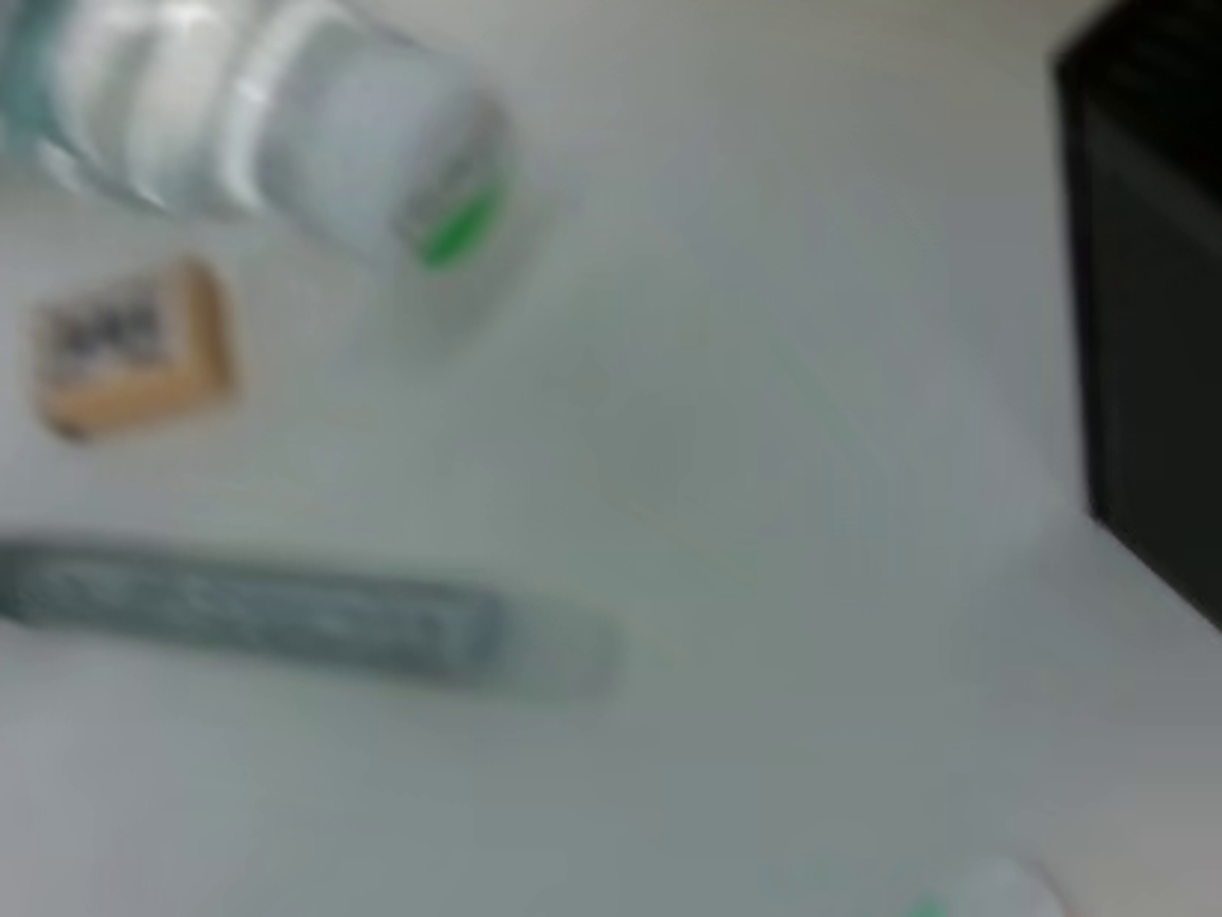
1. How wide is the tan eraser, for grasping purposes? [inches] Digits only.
1.3
